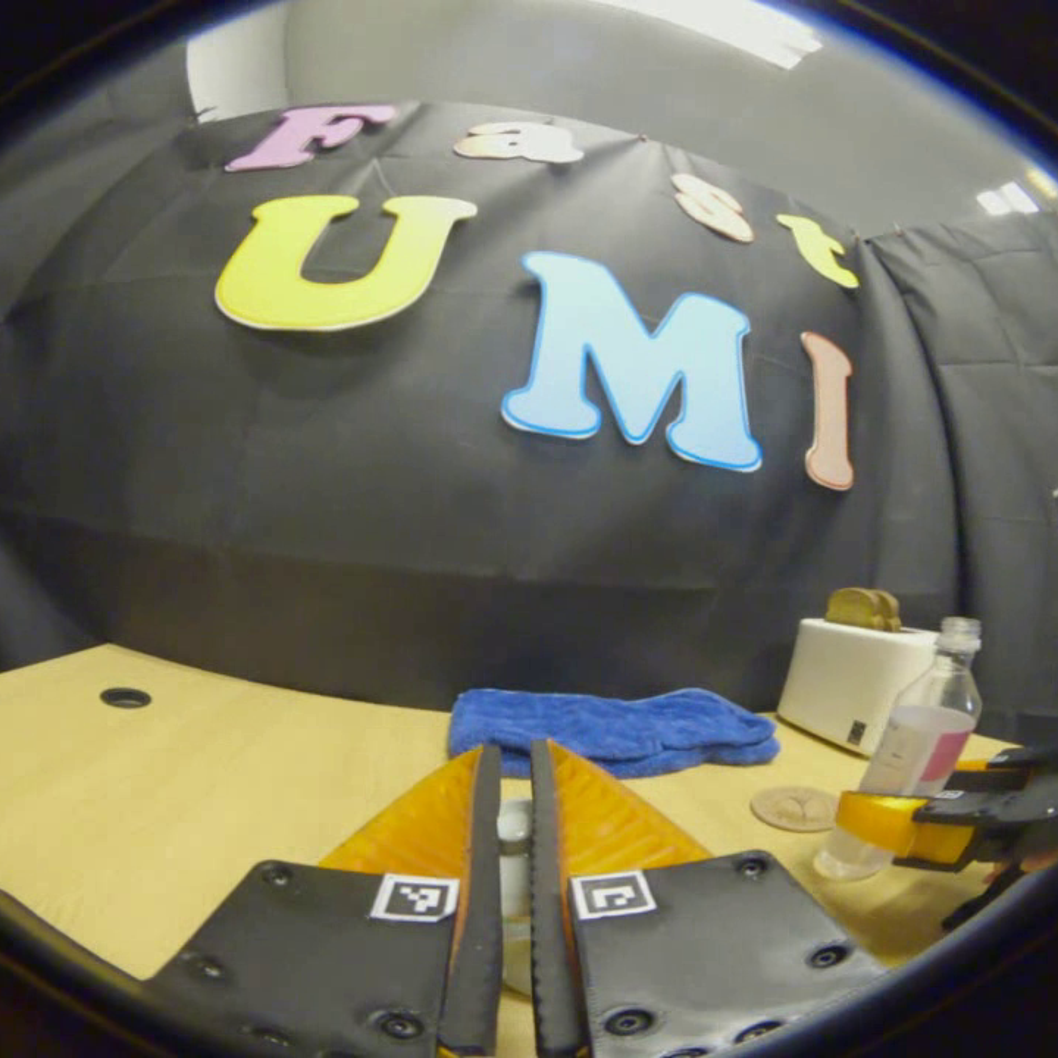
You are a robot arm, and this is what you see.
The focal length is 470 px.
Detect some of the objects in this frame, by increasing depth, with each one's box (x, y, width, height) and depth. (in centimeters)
round wooden coaster: [751, 786, 87, 46]; 29.0 cm
blue towel: [450, 689, 329, 90]; 44.6 cm
white toaster: [777, 619, 161, 138]; 44.7 cm
yellow letter U: [215, 195, 263, 136]; 47.1 cm
blue letter M: [503, 251, 258, 221]; 56.5 cm

